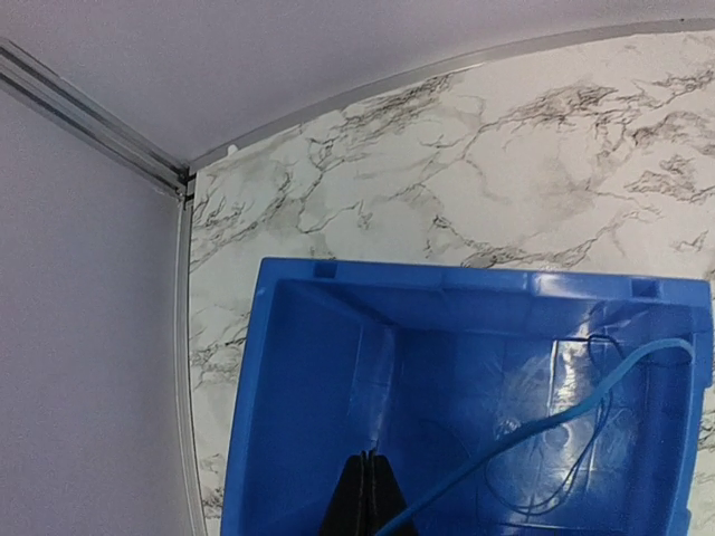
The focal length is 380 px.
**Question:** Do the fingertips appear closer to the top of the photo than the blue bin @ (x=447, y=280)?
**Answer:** No.

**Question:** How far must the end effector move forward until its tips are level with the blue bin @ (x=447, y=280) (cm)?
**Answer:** Around 7.1 centimeters to go.

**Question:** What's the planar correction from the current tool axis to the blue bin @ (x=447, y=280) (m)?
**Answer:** It's 0.032 meters right and 0.024 meters up in the gripper's frame.

